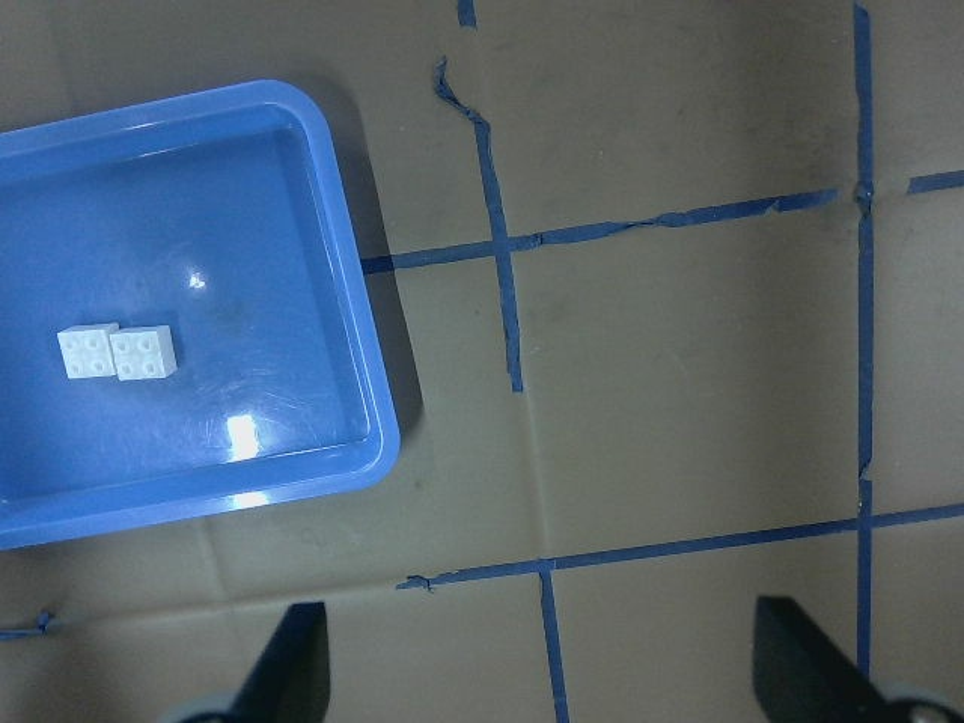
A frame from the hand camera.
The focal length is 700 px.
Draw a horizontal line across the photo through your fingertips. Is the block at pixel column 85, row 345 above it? Yes
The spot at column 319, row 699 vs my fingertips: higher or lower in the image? Lower
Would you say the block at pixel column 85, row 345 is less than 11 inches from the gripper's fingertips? No
